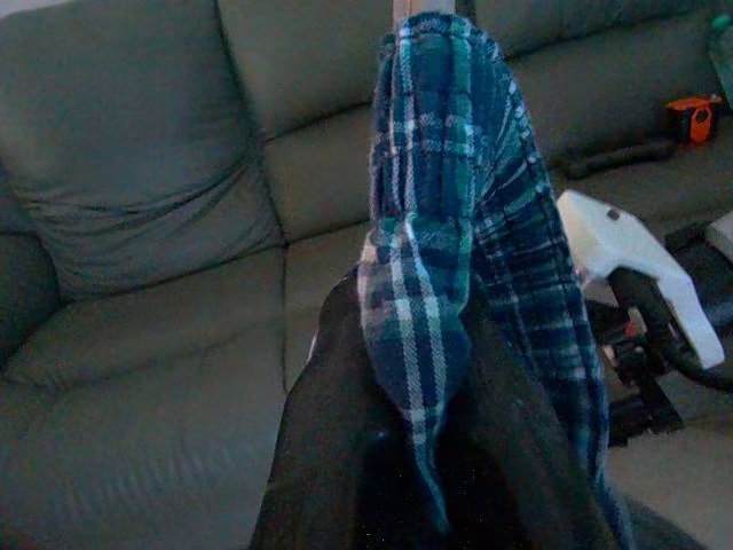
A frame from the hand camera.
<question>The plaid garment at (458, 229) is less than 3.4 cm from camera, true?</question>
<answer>no</answer>
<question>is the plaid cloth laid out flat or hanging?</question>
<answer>hanging, bunched up</answer>
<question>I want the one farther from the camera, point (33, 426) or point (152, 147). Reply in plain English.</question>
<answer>That would be point (152, 147).</answer>
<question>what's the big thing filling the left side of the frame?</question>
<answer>It's a grey padded couch.</answer>
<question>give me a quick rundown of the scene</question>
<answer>A blue, green and white plaid garment hangs in the middle of the view, in front of a grey couch, with dark material just below it. On the right there's a white and black device with cables or tubing, and a small orange and black item sits on the couch behind it. The lighting is fairly dim.</answer>
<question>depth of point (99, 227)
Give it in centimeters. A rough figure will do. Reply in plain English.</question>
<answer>Around 94 cm.</answer>
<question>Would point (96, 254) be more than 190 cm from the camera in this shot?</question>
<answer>no</answer>
